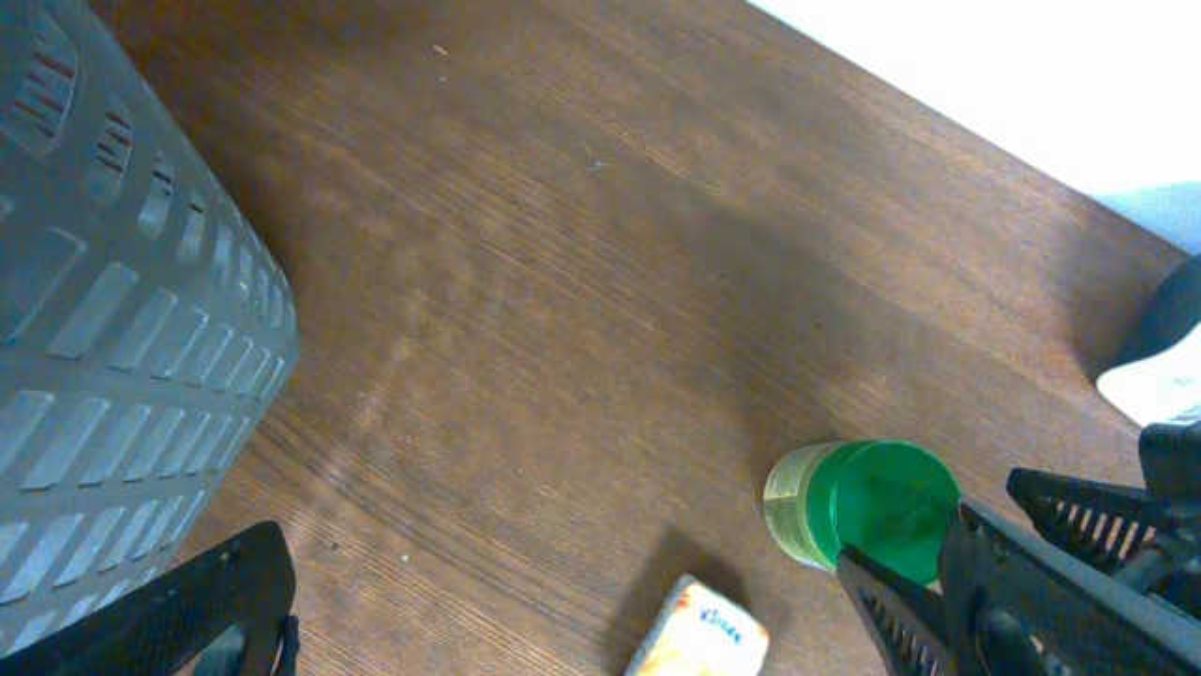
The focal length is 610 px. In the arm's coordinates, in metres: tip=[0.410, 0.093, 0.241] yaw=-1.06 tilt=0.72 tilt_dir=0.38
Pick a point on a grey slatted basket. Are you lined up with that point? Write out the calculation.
Grey slatted basket: at (147, 312)
Going straight down, the gripper lands at: (546, 512)
Offset right in the image ≈ -0.126 m
Offset up in the image ≈ 0.059 m
Image right, in the arm's axes = (cos(yaw), sin(yaw)) = (cos(-1.06), sin(-1.06)) = (0.489, -0.872)
Image up, in the arm's axes = (-sin(yaw), cos(yaw)) = (0.872, 0.489)
Move = offset right × image right + offset up × image up = -0.126 × (0.489, -0.872) + 0.059 × (0.872, 0.489) = (-0.010, 0.139) m
New position = tip + move = (0.410, 0.093) + (-0.010, 0.139) = (0.400, 0.232) m
Length of the move = √((-0.010)² + 0.139²) = 0.139 m
Lined up (within 0.02 m)? 0.139 ≥ 0.02, so no
